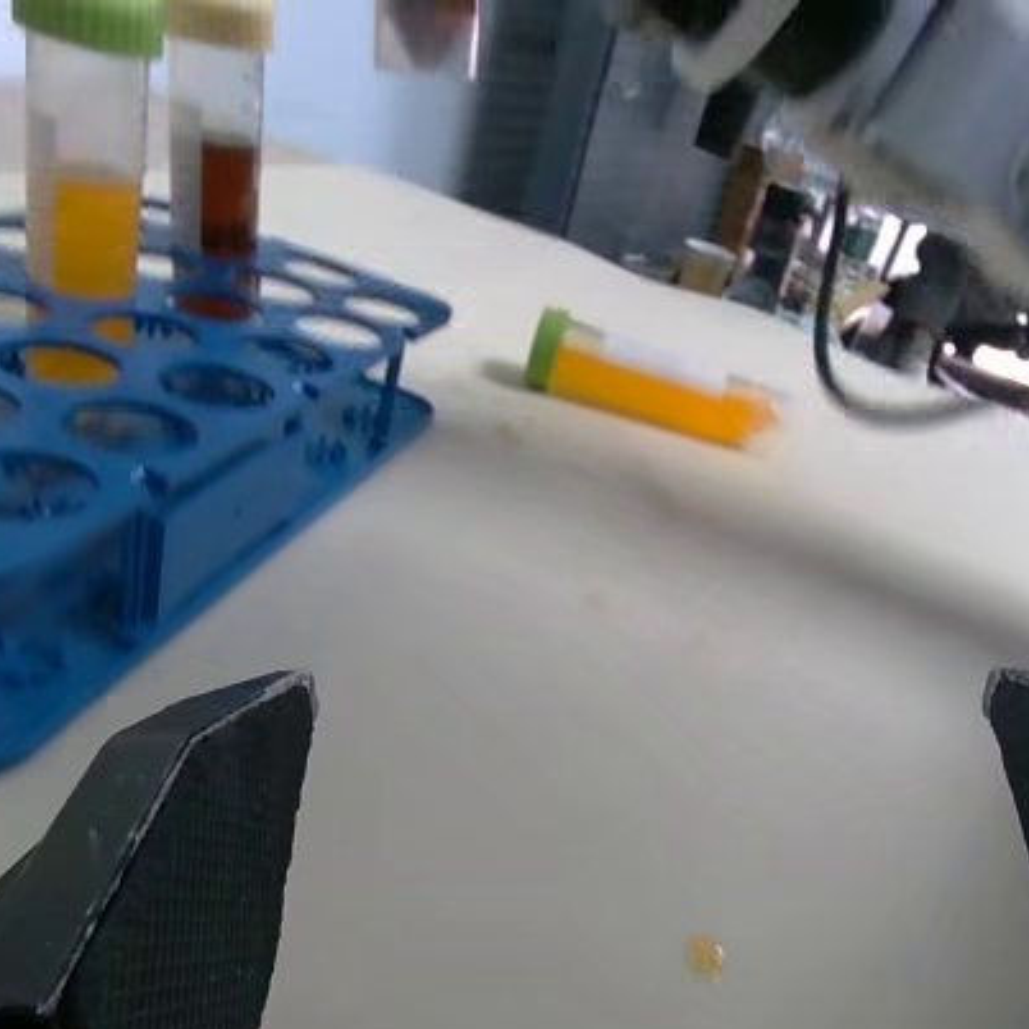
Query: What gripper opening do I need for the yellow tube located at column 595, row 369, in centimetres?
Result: 3 cm.
